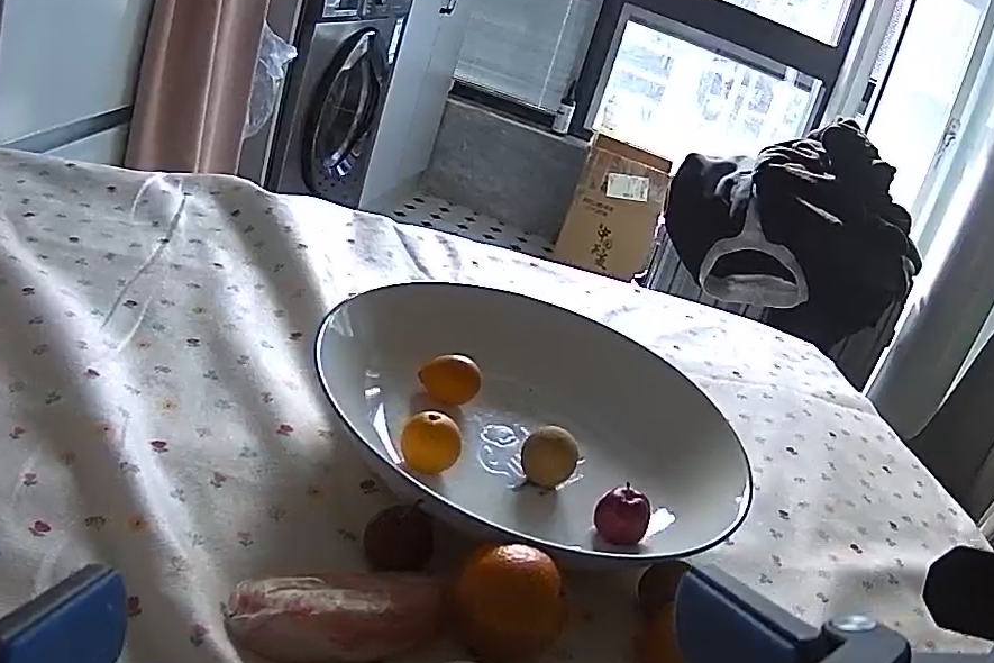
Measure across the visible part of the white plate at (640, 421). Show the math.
True size ~ 20.0 cm
Opposite edges: (315, 352), (750, 497)
Size in the image = sqrt((750 - 315)**2 + (497 - 352)**2) = 459 px
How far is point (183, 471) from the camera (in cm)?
31.8
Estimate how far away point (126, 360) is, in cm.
36.8
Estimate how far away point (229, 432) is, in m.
0.35
